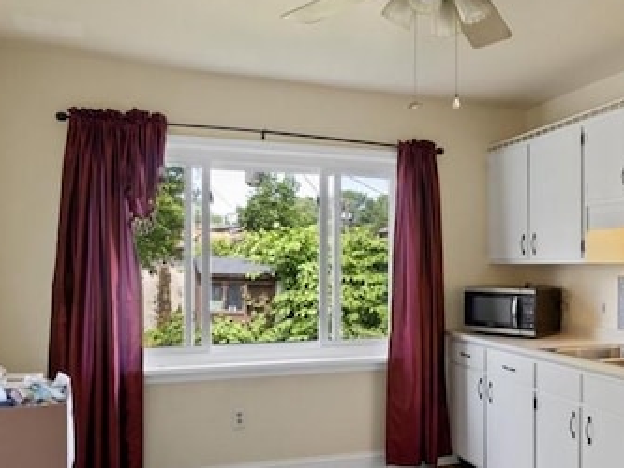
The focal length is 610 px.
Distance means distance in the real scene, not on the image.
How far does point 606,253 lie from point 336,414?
204 centimetres

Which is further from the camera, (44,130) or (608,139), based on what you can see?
(44,130)

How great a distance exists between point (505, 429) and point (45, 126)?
10.4ft

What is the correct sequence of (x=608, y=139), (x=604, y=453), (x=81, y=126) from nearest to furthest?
(x=604, y=453), (x=608, y=139), (x=81, y=126)

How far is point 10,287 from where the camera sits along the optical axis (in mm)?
3704

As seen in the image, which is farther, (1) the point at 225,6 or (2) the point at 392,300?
(2) the point at 392,300

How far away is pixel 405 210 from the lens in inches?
163

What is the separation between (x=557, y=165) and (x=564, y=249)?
20.5 inches

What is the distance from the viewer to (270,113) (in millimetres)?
4122

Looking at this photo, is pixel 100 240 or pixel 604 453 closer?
pixel 604 453

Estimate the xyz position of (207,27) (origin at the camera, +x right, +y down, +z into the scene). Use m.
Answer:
(-0.49, -1.01, 3.23)

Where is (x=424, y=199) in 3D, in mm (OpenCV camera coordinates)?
(788, -237, 4192)

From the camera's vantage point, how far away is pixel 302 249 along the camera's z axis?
14.0ft

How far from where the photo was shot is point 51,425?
7.57 ft

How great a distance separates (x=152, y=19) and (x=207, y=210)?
4.24 feet

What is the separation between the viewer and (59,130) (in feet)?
12.5

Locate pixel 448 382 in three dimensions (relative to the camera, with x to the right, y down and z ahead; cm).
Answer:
(96, 105, 414)

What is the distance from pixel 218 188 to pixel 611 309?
103 inches

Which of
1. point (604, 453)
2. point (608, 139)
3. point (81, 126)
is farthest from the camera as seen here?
point (81, 126)

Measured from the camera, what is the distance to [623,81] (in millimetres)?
3489

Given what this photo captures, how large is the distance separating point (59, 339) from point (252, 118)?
173cm

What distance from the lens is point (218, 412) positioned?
12.8ft

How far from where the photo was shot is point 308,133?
13.6 feet
